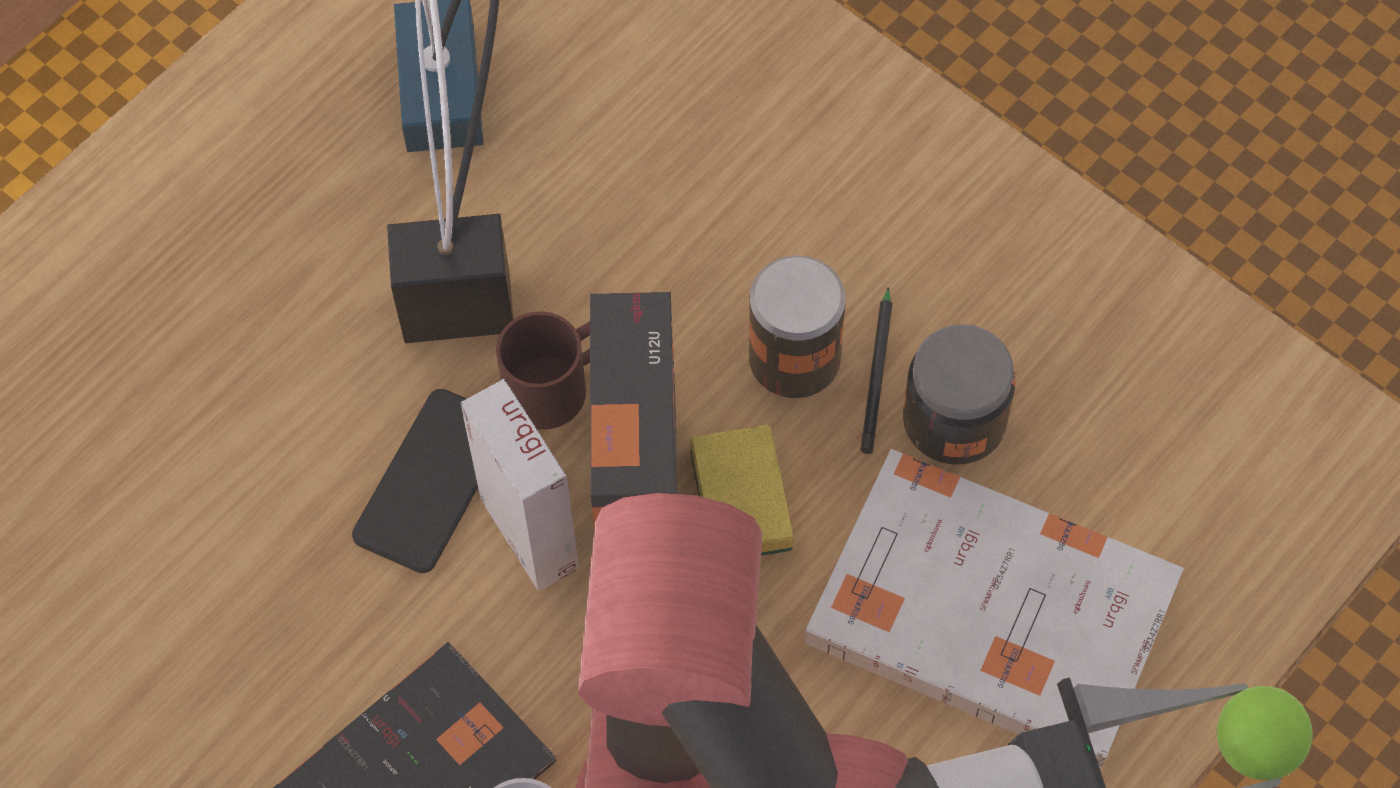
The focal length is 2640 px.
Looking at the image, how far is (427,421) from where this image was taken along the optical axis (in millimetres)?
2099

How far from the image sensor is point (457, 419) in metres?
2.10

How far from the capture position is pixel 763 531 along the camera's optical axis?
2.04m

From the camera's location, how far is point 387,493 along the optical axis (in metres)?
2.07

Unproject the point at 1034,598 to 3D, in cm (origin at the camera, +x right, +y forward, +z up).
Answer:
(25.4, 200.6, -15.5)

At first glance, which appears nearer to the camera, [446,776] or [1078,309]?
[446,776]

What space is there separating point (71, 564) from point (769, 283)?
58.6 cm

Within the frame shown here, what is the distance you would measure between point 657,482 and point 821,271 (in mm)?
269

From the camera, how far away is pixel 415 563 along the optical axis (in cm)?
204.6

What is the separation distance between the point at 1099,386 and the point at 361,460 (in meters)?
0.59

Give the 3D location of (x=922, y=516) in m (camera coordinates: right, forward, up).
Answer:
(0.172, 2.037, -0.094)

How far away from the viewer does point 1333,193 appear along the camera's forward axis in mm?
3232

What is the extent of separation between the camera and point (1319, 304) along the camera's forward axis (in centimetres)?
316.4

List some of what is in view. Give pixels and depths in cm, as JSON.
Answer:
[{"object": "book", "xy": [988, 600], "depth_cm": 200.6}, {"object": "box", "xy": [631, 397], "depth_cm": 189.0}]

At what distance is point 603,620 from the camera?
5.103 feet

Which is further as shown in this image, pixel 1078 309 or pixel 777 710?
pixel 1078 309

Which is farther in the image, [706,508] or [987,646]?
[987,646]

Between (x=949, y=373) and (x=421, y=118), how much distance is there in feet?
1.64
